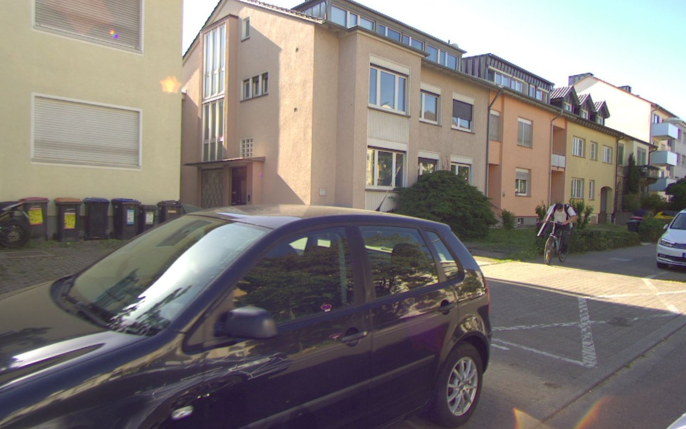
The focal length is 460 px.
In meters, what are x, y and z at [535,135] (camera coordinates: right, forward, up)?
(12.16, 30.61, 4.86)

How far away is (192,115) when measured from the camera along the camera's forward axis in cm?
2405

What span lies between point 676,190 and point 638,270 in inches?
1654

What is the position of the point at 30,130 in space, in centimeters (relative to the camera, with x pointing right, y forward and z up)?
(-770, 1069, 198)

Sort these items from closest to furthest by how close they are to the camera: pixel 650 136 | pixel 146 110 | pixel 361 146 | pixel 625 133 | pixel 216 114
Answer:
pixel 146 110 → pixel 361 146 → pixel 216 114 → pixel 625 133 → pixel 650 136

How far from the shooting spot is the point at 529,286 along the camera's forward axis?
29.3 ft

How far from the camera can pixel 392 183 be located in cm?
1934

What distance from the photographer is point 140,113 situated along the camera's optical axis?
1264 cm

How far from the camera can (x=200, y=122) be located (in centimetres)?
2249

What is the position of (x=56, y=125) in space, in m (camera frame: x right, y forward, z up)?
(-7.34, 11.16, 2.19)

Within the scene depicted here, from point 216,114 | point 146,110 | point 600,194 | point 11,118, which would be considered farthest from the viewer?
point 600,194

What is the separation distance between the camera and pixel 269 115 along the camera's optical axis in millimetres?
19178

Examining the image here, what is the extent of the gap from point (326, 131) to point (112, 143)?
8.00 m

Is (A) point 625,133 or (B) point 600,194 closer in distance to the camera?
(B) point 600,194

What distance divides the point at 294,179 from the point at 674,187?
142 feet

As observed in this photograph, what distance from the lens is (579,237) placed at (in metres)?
16.0

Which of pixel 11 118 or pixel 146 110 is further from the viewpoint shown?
pixel 146 110

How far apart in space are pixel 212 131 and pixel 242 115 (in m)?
2.22

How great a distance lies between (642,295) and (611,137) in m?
37.1

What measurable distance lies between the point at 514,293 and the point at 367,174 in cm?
1429

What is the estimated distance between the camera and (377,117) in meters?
18.4

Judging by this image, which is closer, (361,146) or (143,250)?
(143,250)

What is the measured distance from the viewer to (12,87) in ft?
34.0
